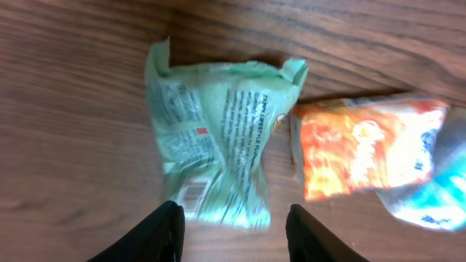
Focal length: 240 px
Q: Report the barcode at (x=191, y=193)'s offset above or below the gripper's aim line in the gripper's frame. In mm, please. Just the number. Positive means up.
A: -28
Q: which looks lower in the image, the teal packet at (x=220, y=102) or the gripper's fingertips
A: The gripper's fingertips
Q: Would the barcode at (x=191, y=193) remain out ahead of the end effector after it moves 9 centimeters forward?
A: No
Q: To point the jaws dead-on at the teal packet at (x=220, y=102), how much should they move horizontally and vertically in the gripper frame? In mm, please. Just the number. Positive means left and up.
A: (5, 39)
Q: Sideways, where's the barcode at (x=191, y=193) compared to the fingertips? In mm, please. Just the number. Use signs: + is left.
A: 26
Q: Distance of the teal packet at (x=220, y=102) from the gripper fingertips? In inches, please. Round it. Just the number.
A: 2
